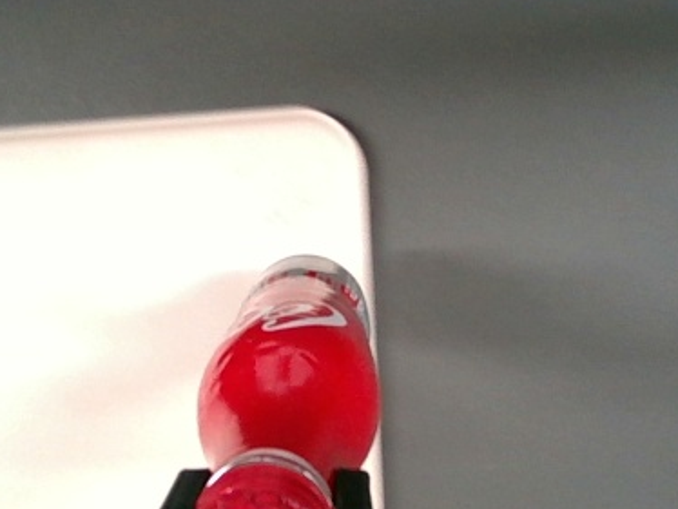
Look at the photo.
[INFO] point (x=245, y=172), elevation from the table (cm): 0.0
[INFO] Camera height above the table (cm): 38.5
